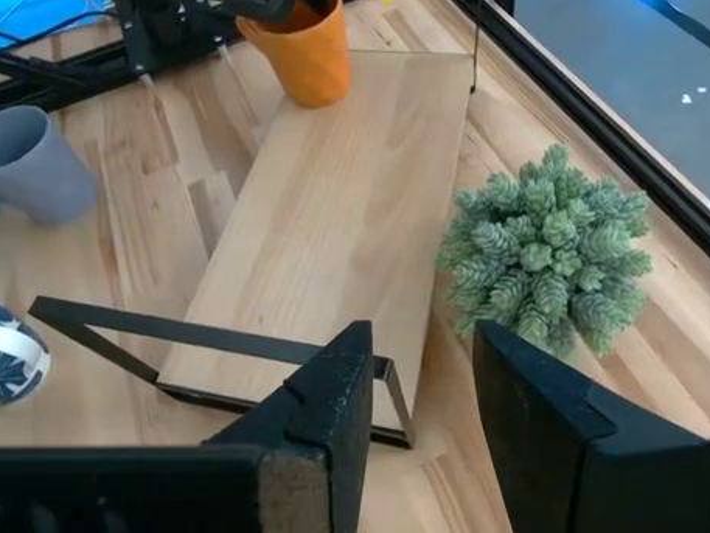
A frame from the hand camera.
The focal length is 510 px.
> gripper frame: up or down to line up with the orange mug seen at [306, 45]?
Up.
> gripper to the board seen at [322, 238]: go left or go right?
Left.
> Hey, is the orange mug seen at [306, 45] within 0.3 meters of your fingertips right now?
No.
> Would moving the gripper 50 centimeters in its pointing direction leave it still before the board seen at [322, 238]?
No.
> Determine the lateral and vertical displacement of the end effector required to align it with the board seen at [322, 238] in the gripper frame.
Left 0.061 meters / down 0.086 meters.
